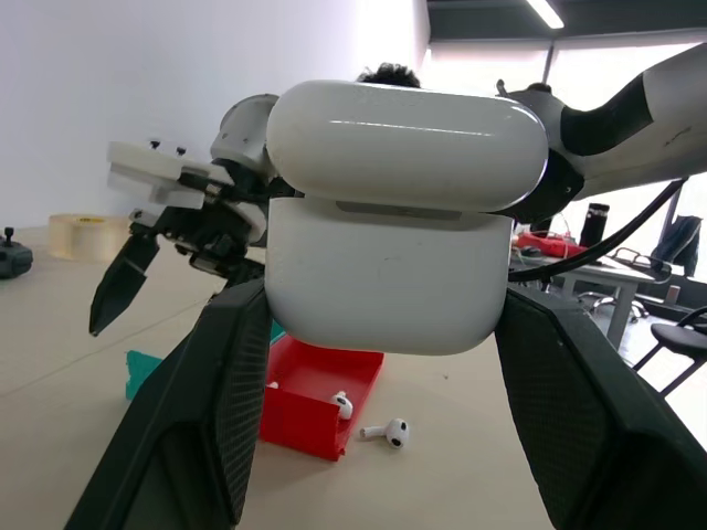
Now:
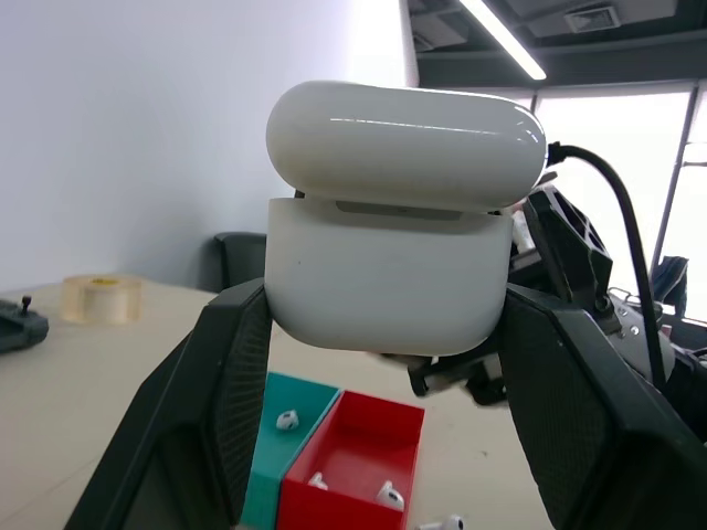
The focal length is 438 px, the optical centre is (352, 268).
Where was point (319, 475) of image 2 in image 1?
[277, 381]
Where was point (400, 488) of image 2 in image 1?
[354, 397]
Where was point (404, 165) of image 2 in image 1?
moved
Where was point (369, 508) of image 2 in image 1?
[309, 404]
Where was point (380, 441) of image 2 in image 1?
[344, 361]
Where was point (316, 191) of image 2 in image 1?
on the gripper
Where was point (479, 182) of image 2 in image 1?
on the gripper
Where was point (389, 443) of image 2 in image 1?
[353, 363]
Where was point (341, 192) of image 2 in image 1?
on the gripper
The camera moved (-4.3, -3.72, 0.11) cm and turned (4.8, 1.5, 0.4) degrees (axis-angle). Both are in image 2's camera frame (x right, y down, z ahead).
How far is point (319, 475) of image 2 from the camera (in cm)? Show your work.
Match in image 1: (277, 381)
Lens distortion: small
Without the rotation = (277, 381) rotated by (-4.8, -1.5, -0.4) degrees = (264, 422)
Disparity in x = 264 - 319 = -55 px
Pixels from centre = 264 - 352 = -88 px
Depth = (focal length · move right - pixels from centre · move ahead) / disparity = (438 · (-4.3) - (-88) · 0.11) / (-55) = (-1883.4 - (-9.68)) / (-55) = -1873.72 / (-55) = 34.1 cm
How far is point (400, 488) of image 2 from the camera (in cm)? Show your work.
Match in image 1: (354, 397)
Lens distortion: small
Without the rotation = (354, 397) rotated by (-4.8, -1.5, -0.4) degrees = (343, 438)
Disparity in x = 343 - 400 = -57 px
Pixels from centre = 343 - 352 = -9 px
Depth = (focal length · move right - pixels from centre · move ahead) / disparity = (438 · (-4.3) - (-9) · 0.11) / (-57) = (-1883.4 - (-0.99)) / (-57) = -1882.41 / (-57) = 33.0 cm
